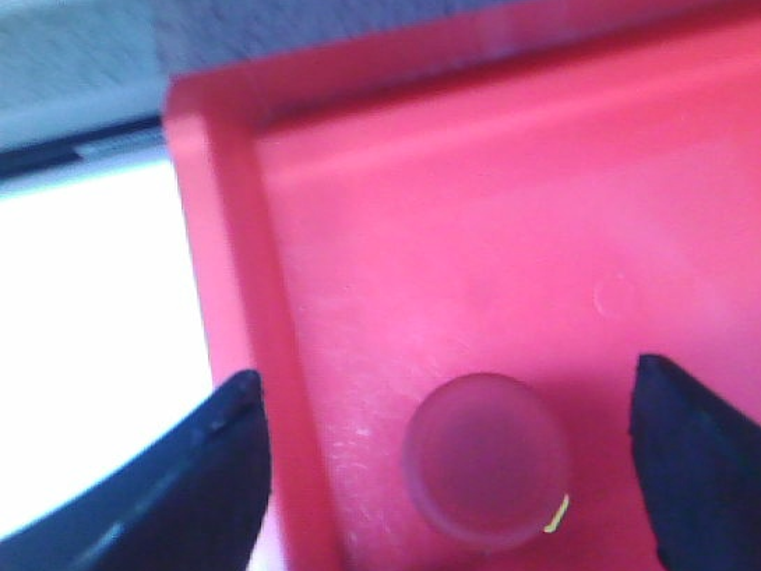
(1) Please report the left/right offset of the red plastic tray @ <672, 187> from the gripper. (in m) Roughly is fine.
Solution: right 0.08
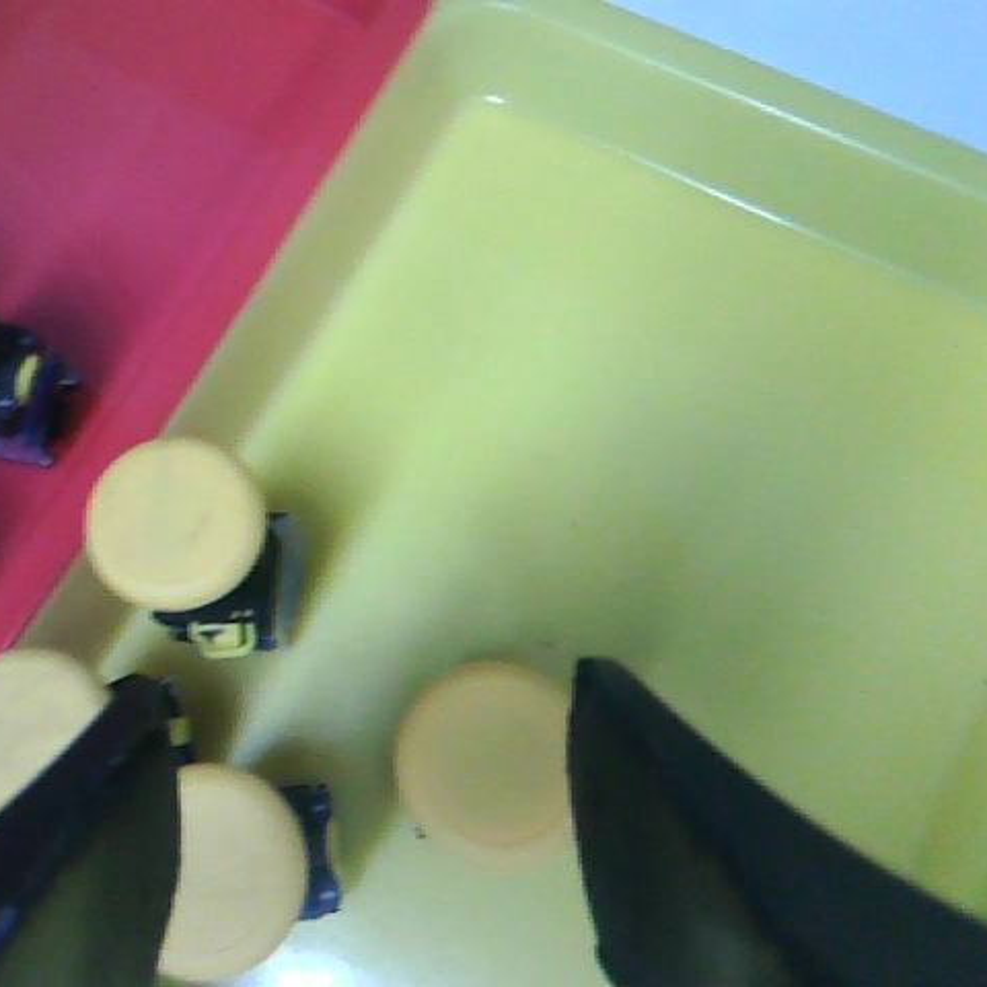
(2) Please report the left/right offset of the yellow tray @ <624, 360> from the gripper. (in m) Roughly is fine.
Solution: right 0.07
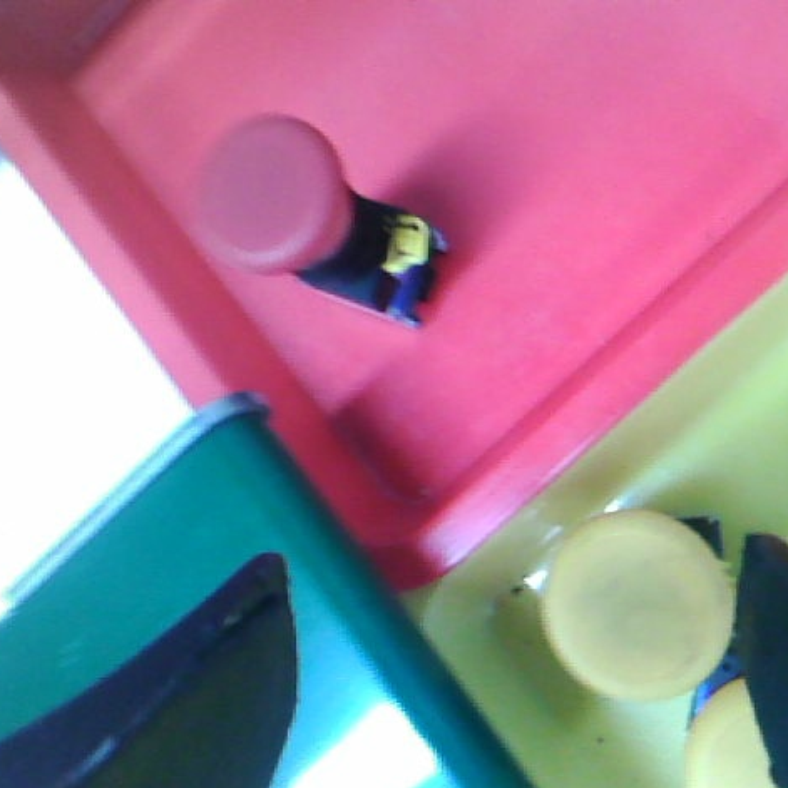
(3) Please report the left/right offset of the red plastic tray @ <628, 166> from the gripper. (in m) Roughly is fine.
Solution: right 0.03
